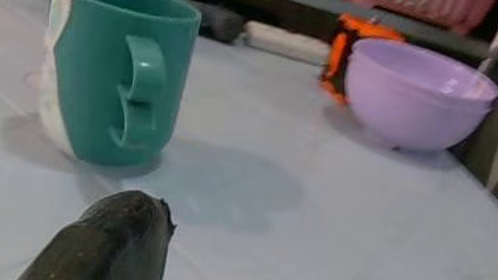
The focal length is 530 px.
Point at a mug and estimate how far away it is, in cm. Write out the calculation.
Position in the image: (117, 70)
Endpoints: (45, 53), (183, 88)
Span in pixels = sqrt((183 - 45)^2 + (88 - 53)^2) = 142 px
Actual span: about 7.4 cm
Distance = focal length * actual span / span in pixels = 530 * 7.4 / 142 = 27.6 cm
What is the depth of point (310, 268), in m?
0.290
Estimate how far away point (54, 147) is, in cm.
31.5
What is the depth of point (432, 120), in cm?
47.4
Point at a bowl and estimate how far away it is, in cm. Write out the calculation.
Position in the image: (419, 94)
Endpoints: (346, 76), (480, 121)
Span in pixels = sqrt((480 - 346)^2 + (121 - 76)^2) = 141 px
Actual span: about 13.3 cm
Distance = focal length * actual span / span in pixels = 530 * 13.3 / 141 = 50.0 cm
